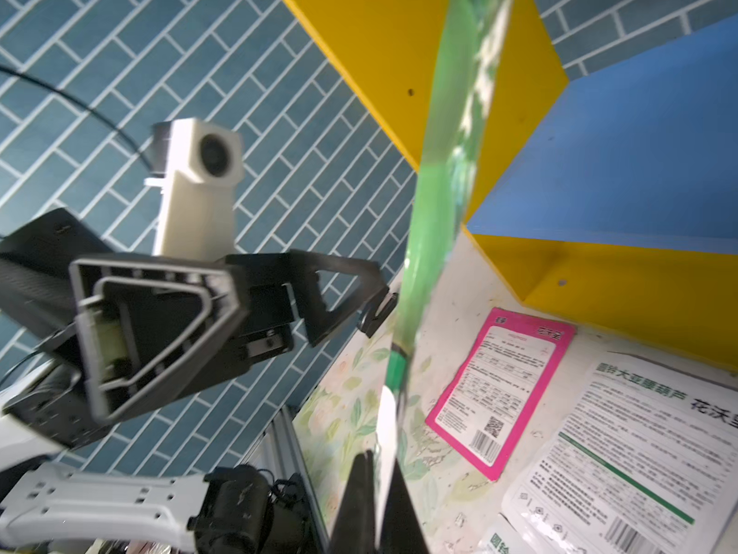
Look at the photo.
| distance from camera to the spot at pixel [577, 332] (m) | 0.33 |
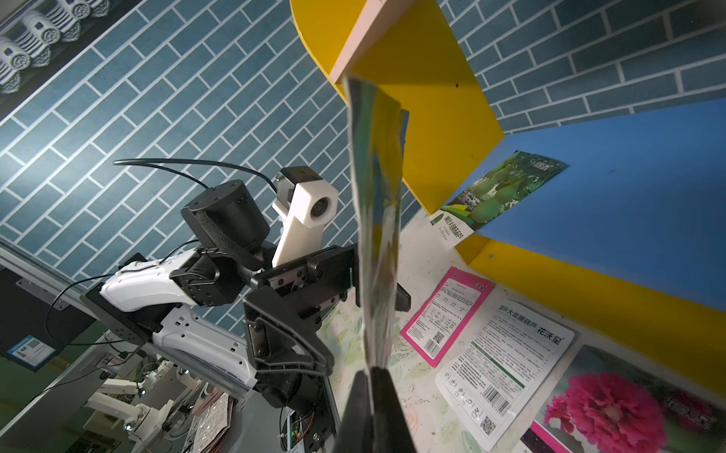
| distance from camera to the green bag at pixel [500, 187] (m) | 0.37 |
